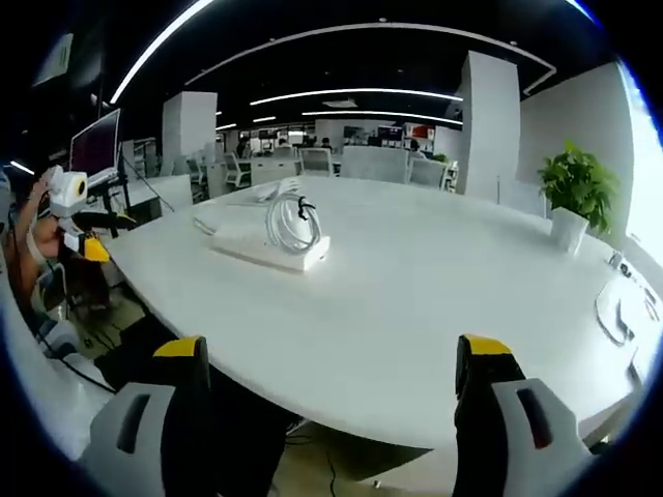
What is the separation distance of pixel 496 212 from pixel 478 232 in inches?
16.06

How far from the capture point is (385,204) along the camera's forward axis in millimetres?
686

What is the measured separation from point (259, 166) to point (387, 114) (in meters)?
3.548

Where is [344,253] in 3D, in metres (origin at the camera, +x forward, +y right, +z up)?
(0.365, 0.020, -0.011)

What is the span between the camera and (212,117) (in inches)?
148.24

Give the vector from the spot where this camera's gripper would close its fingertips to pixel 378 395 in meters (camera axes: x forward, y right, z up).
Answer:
(0.014, 0.025, -0.063)

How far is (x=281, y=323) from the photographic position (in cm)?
21.5

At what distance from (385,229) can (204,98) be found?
5330 millimetres

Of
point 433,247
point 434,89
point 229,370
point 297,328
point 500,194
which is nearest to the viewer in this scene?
point 229,370

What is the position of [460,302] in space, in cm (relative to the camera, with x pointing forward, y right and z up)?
(24.4, 16.7, -7.4)

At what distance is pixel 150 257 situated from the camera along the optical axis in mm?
321

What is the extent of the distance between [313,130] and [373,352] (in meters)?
5.424

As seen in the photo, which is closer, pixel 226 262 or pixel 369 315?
pixel 369 315

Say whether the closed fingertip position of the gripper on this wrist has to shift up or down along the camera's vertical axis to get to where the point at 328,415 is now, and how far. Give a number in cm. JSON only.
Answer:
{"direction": "down", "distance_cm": 6.9}

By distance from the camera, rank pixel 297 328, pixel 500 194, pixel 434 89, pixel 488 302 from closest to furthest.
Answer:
pixel 297 328 → pixel 488 302 → pixel 500 194 → pixel 434 89

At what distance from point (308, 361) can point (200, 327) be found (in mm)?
124

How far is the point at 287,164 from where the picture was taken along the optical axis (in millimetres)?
2859

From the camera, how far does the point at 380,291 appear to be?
0.891 ft

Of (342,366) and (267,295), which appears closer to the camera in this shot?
(342,366)

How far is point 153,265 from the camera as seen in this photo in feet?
0.969

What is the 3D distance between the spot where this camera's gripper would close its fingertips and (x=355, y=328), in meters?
0.090

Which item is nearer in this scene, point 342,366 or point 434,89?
point 342,366

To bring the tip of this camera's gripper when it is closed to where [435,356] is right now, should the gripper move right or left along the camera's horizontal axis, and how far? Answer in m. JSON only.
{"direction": "right", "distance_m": 0.087}

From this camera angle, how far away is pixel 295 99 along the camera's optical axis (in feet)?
14.425

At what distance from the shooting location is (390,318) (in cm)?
22.5

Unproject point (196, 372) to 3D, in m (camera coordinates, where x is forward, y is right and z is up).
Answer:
(0.068, -0.057, -0.053)

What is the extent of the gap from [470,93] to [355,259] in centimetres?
301.8
